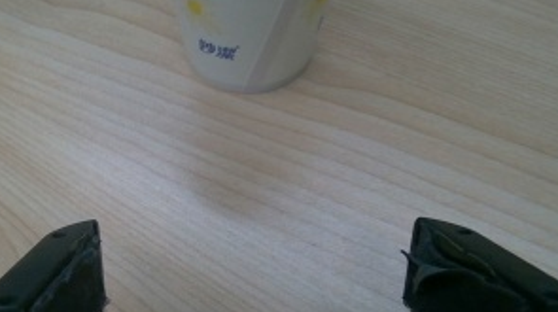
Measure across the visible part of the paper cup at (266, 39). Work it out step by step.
True size ≈ 5.0 cm
Edge pixels: (182, 39), (316, 39)
Apparent size = 316 - 182 = 134 px
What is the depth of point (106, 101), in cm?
16.6
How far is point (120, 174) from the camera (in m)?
0.15
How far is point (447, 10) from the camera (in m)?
0.18
